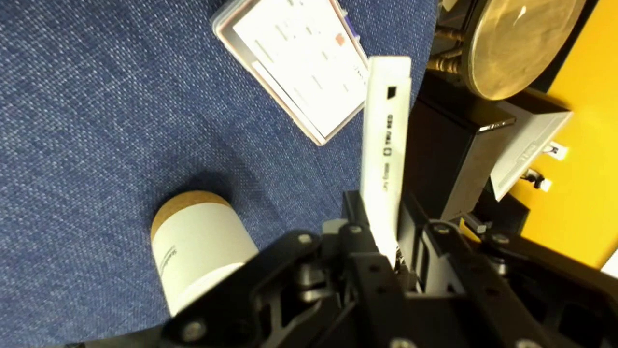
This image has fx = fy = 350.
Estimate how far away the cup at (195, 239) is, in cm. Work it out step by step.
True span ≈ 8.2 cm
Endpoints: (157, 268), (234, 211)
Span in the image = √((234 − 157)² + (268 − 211)²) = 96 px
Depth = focal length × true span / span in the image = 350 × 8.2 / 96 = 29.9 cm
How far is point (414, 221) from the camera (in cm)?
13.9
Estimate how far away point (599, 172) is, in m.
1.37
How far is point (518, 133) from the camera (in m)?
1.53
